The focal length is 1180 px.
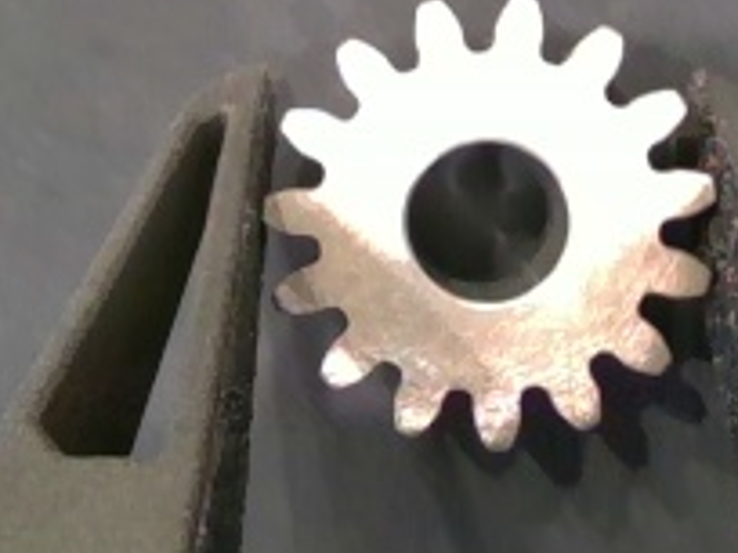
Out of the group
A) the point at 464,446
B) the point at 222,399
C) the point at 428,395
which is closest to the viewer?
the point at 222,399

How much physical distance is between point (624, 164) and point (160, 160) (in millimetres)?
44

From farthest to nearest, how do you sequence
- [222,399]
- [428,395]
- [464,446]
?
[464,446] > [428,395] > [222,399]

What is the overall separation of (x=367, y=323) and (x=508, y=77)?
27 mm

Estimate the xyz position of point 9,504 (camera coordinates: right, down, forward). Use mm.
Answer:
(-23, 14, 76)

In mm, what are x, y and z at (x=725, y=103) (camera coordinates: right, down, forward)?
(36, -18, 118)

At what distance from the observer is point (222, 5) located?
132 mm

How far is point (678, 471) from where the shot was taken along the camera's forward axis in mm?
137

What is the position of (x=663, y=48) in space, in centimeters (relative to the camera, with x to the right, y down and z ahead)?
(3.4, -2.6, 13.1)

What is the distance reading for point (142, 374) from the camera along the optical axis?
0.096m

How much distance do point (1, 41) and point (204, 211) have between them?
0.138ft

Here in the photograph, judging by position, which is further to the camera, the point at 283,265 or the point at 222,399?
the point at 283,265

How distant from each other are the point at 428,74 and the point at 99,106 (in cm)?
4.2

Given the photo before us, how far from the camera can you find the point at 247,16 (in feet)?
0.433

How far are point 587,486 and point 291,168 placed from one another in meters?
0.049

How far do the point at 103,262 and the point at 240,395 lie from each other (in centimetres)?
1.5

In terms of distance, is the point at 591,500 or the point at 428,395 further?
the point at 591,500

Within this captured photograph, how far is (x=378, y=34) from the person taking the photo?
0.132 m

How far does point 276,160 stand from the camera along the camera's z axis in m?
0.133

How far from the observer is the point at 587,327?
0.114 metres

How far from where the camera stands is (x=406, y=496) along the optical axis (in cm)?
13.8

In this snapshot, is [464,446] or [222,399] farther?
[464,446]

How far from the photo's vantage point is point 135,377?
3.73 inches
